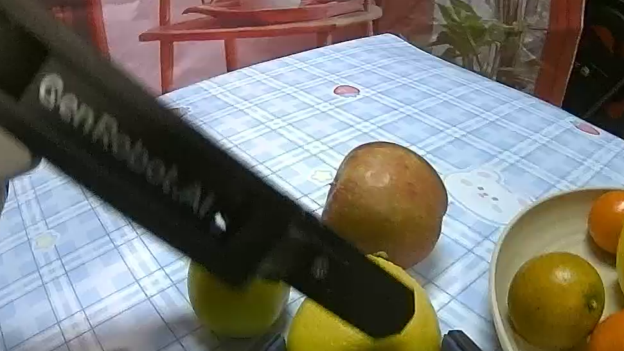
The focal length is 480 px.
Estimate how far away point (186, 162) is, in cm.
7.3
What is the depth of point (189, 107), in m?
0.40
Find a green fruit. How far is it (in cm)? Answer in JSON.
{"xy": [230, 311], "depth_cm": 18.8}
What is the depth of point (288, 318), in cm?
21.6
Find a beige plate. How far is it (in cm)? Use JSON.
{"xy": [551, 224], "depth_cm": 24.6}
